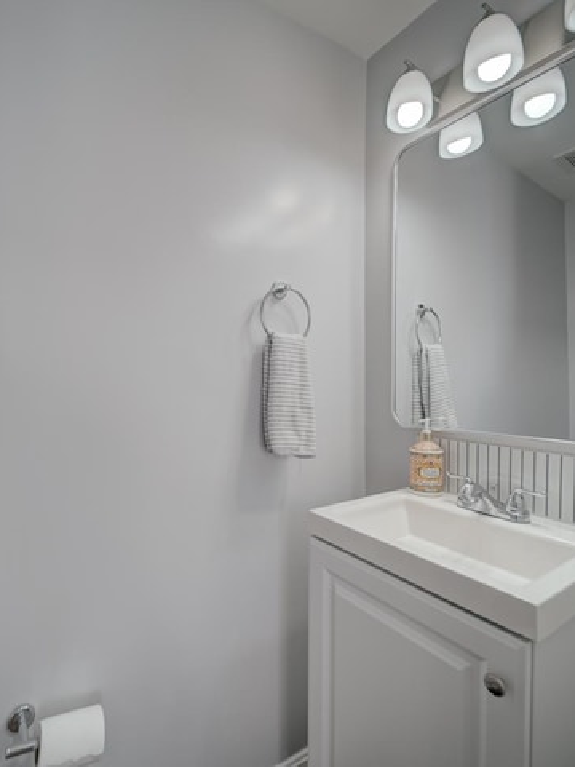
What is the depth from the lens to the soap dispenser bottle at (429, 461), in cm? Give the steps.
Edges: (427, 418), (427, 494)
Actual span parallel to the image plane ≈ 23.7 cm
Apparent span = 494 - 418 = 76 px
Focal length ≈ 380 px
Depth = focal length · actual span / apparent span = 380 · 23.7 / 76 = 118.5 cm
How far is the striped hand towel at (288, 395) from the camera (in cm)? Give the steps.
Edges: (284, 333), (289, 456)
Actual span parallel to the image plane ≈ 38.3 cm
Apparent span = √((289 - 284)² + (456 - 333)²) = 123 px
Depth = focal length · actual span / apparent span = 380 · 38.3 / 123 = 118.3 cm
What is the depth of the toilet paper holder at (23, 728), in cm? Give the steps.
Edges: (21, 704), (21, 757)
Actual span parallel to the image plane ≈ 12.3 cm
Apparent span = 757 - 704 = 53 px
Depth = focal length · actual span / apparent span = 380 · 12.3 / 53 = 88.2 cm
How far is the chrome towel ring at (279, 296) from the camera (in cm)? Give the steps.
Edges: (271, 285), (270, 334)
Actual span parallel to the image plane ≈ 16.0 cm
Apparent span = √((271 - 270)² + (334 - 285)²) = 49 px
Depth = focal length · actual span / apparent span = 380 · 16.0 / 49 = 124.1 cm
